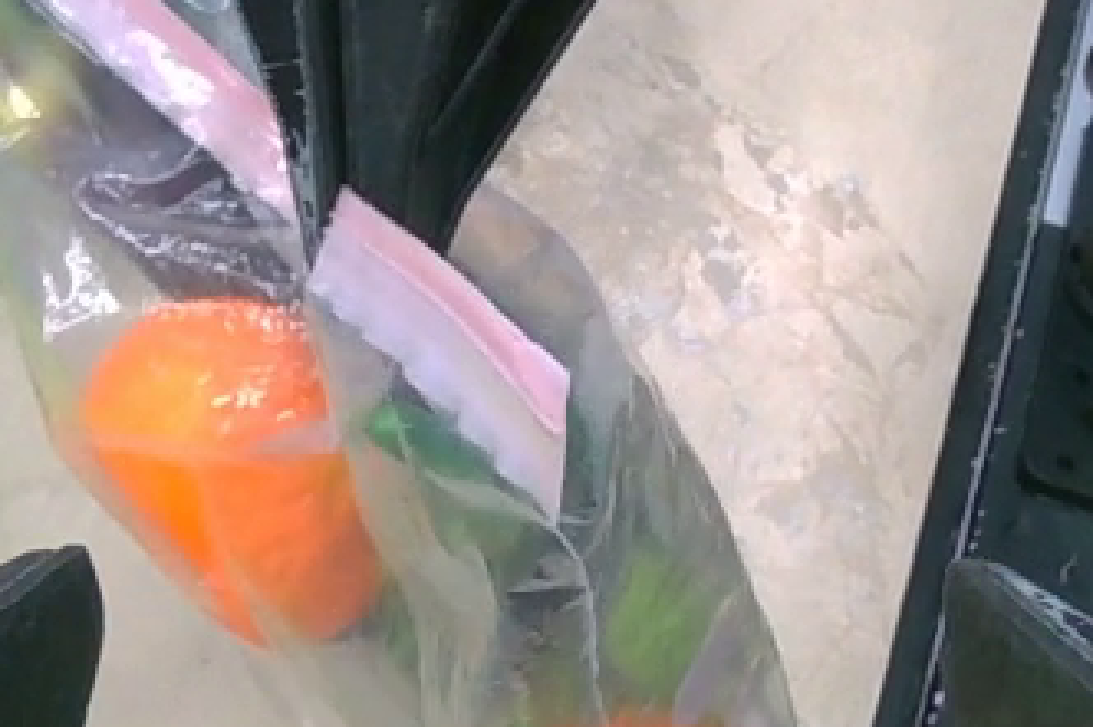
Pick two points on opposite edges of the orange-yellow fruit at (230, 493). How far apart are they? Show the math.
Physical size: about 7.4 cm
Endpoints: (171, 302), (273, 632)
Size in the image = sqrt((273 - 171)^2 + (632 - 302)^2) = 345 px
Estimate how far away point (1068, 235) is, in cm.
57.1
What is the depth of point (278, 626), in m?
0.300
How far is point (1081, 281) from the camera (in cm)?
54.4
